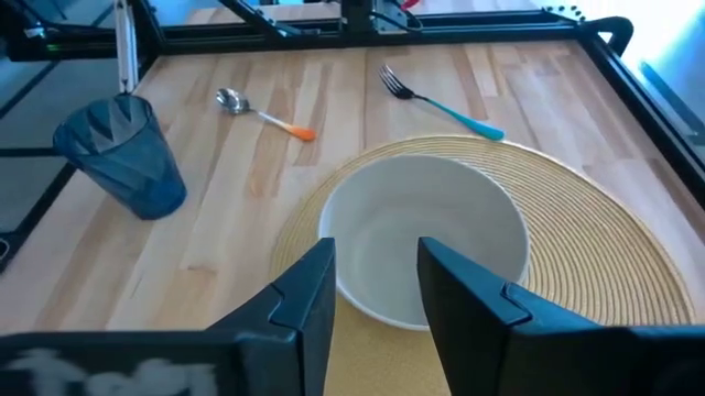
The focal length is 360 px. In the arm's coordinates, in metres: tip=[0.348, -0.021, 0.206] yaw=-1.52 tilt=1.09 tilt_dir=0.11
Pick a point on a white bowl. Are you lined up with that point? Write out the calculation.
White bowl: pixel (412, 197)
Spot straight below the gripper: below the picture
Error right in the picture: about 0.033 m
Error up in the picture: about 0.185 m
Picture right, in the arm's axes = (cos(yaw), sin(yaw)) = (cos(-1.52), sin(-1.52)) = (0.051, -0.999)
Picture up, in the arm's axes = (-sin(yaw), cos(yaw)) = (0.999, 0.051)
Move = error right * picture right + error up * picture up = 0.033 * (0.051, -0.999) + 0.185 * (0.999, 0.051) = (0.186, -0.024) m
New position = tip + move = (0.348, -0.021) + (0.186, -0.024) = (0.534, -0.045) m
Length of the move = sqrt(0.186^2 + (-0.024)^2) = 0.188 m
Lined up (within 0.02 m)? 0.188 >= 0.02, so no
